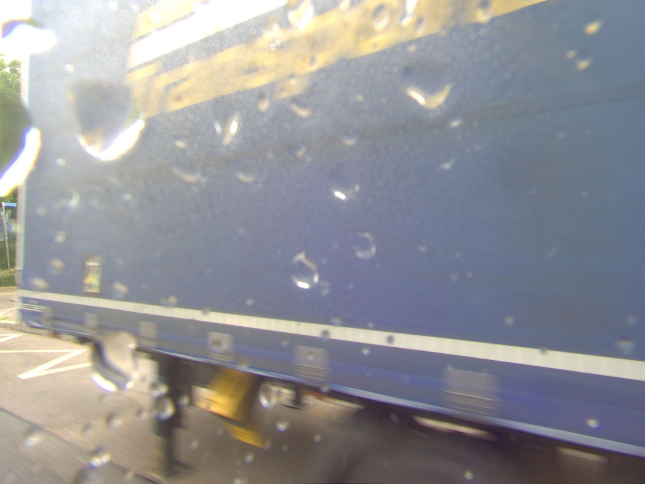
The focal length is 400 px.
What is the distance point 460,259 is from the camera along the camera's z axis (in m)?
1.25

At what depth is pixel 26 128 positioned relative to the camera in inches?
120

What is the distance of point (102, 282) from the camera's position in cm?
240

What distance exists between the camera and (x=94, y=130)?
98.3 inches

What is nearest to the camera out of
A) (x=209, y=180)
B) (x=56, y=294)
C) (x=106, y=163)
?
(x=209, y=180)

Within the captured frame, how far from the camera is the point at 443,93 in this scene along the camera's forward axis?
3.79 feet

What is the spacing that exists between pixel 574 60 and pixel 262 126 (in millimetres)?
1072

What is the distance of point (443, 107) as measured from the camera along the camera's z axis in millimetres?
1151

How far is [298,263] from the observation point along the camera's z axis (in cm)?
166

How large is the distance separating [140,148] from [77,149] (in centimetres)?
66

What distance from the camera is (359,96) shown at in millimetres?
1352

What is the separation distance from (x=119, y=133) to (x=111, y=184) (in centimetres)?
30

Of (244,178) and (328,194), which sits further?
(244,178)

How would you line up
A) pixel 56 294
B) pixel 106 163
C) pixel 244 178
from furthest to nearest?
pixel 56 294
pixel 106 163
pixel 244 178

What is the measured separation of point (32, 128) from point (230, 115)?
2132 mm

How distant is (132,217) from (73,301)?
0.71 m

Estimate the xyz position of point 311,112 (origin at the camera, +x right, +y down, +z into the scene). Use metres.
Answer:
(-0.04, -0.45, 1.46)

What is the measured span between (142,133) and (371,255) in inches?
63.9

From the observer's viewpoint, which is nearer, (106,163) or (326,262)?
(326,262)

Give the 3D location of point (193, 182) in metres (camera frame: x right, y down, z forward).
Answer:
(-0.65, -0.29, 2.02)

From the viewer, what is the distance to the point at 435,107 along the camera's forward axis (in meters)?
1.18

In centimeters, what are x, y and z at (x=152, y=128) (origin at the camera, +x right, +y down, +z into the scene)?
(-92, -60, 221)

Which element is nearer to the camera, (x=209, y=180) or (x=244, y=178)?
(x=244, y=178)
